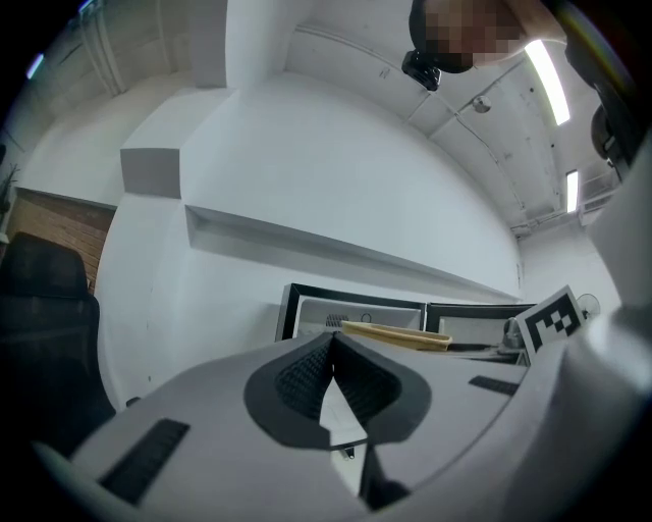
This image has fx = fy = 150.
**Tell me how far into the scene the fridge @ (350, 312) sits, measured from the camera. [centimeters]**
Its depth is about 56.7 centimeters.

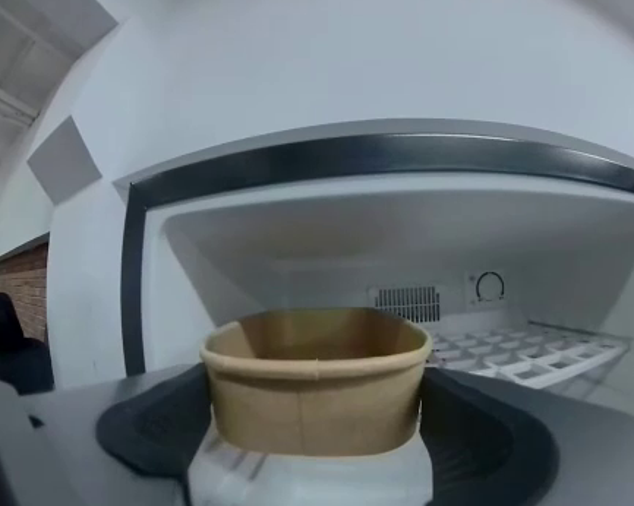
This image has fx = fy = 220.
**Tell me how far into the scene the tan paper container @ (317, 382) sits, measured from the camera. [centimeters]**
Its depth is about 5.9 centimeters.

